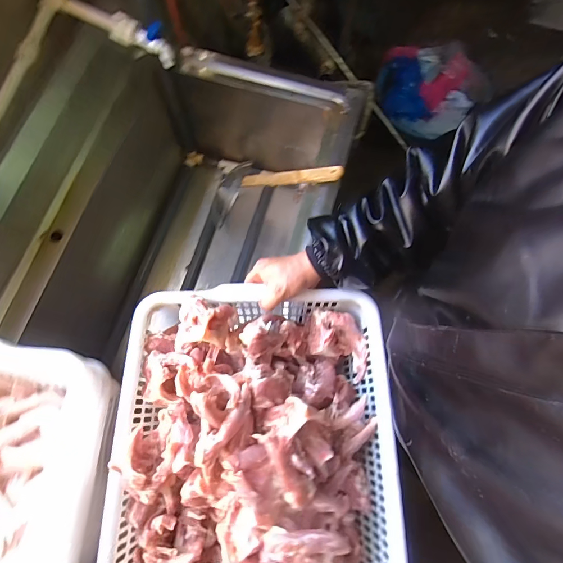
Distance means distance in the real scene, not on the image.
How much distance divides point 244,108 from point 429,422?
1031mm

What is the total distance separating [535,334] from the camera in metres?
0.20

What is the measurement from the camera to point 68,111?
0.90 meters

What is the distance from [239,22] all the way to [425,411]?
3.913 ft

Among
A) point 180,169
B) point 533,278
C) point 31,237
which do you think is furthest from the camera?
point 180,169

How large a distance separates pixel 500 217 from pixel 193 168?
1.22 metres

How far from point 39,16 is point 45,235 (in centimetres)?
44.8

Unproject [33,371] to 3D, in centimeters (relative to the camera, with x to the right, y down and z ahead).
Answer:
(-39.0, 14.2, 54.9)

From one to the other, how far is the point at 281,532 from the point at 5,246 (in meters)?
0.79

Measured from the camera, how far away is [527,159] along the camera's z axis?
0.854ft

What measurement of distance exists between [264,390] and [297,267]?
0.19 meters

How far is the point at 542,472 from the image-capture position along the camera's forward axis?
0.22 m

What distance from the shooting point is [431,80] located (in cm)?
154.1

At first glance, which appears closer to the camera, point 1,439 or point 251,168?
point 1,439

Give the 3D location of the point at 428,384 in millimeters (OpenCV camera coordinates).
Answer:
(143, 100, 338)

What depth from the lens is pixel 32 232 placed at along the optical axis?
80.3cm

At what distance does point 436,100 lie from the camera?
5.111 ft

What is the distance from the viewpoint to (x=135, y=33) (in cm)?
72.5

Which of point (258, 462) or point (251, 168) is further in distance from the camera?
point (251, 168)

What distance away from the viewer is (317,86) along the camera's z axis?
92.3 cm

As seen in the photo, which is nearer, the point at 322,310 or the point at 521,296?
the point at 521,296

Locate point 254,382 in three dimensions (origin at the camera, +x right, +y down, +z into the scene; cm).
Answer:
(-3.8, 14.2, 49.1)

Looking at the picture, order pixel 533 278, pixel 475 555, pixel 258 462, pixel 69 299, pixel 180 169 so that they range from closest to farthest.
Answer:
pixel 533 278
pixel 475 555
pixel 258 462
pixel 69 299
pixel 180 169
